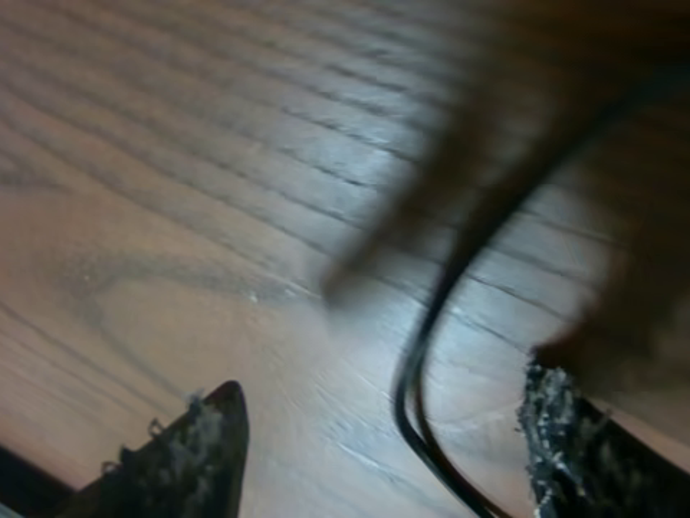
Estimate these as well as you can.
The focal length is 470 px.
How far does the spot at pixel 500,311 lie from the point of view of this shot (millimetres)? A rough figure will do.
90 mm
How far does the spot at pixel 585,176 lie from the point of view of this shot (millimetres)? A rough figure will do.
71 mm
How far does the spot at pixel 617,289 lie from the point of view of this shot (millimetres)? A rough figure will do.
78 mm
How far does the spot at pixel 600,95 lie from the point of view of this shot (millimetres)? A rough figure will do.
65 mm
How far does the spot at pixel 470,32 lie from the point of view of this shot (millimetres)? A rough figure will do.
68 mm
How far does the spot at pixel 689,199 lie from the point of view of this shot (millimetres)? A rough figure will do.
67 mm
